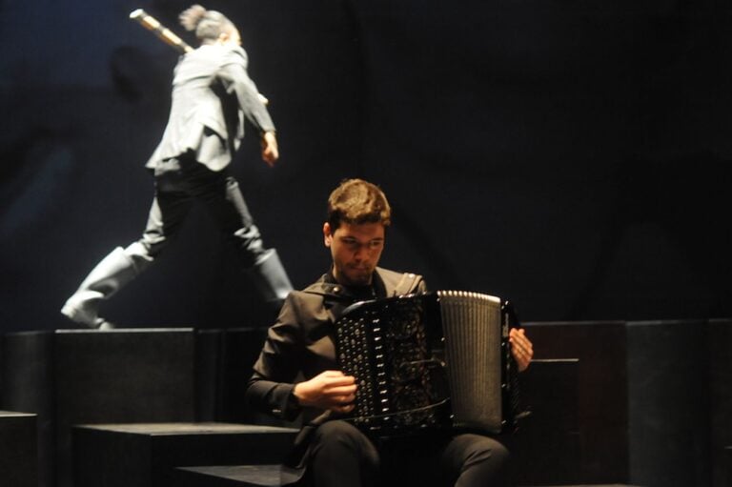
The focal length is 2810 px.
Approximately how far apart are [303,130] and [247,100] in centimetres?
106

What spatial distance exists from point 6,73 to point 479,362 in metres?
5.40

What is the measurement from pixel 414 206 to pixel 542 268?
2.37 feet

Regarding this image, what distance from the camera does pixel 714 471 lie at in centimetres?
1195

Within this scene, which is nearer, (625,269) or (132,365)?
(132,365)

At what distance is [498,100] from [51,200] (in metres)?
2.65

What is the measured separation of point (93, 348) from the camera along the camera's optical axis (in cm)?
1151

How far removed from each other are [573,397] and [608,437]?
212 cm

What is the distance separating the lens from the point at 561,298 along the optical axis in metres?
13.9

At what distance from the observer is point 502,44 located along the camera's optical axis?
14.1m

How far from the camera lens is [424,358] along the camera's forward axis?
7.16 meters

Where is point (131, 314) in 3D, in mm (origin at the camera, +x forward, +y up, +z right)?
(12529, -319, -1049)

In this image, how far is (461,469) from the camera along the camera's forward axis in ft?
23.1

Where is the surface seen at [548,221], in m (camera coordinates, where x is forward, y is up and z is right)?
(13.95, 0.11, 0.91)

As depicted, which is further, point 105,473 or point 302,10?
point 302,10

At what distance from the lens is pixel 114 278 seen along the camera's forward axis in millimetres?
12178

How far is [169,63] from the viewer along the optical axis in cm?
1271

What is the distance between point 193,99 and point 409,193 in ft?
6.03

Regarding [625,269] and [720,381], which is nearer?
[720,381]

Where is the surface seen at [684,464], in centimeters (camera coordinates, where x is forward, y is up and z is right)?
(1214, -96, 138)

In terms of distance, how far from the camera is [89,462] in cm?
1078
